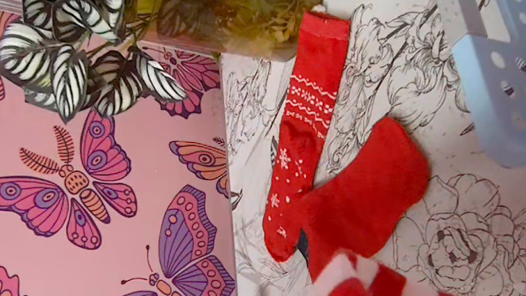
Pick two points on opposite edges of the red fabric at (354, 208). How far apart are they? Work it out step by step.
Real size ~ 12.6 cm
Endpoints: (309, 253), (417, 148)
Apparent size = sqrt((417 - 309)**2 + (253 - 148)**2) = 151 px
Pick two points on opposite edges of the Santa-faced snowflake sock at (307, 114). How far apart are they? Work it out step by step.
Real size ~ 23.8 cm
Endpoints: (277, 259), (329, 16)
Apparent size = sqrt((329 - 277)**2 + (259 - 16)**2) = 249 px
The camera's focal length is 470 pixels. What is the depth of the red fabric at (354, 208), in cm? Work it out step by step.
Distance = focal length * real size / apparent size = 470 * 12.6 / 151 = 39.2 cm
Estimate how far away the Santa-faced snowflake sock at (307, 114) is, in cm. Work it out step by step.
Distance = focal length * real size / apparent size = 470 * 23.8 / 249 = 44.9 cm
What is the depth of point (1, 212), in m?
0.605
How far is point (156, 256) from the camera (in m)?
0.683
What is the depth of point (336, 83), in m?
0.444
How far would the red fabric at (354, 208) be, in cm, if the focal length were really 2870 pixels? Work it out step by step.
Distance = focal length * real size / apparent size = 2870 * 12.6 / 151 = 239.5 cm
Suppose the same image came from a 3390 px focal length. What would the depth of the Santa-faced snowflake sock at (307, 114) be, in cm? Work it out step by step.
Distance = focal length * real size / apparent size = 3390 * 23.8 / 249 = 324.0 cm
